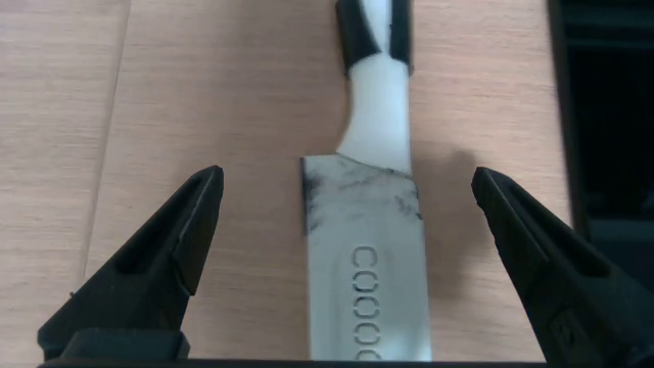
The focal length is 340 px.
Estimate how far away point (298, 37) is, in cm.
16.4
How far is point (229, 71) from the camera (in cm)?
15.9
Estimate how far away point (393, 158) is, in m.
0.14
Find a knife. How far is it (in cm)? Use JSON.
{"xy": [369, 306], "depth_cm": 12.3}
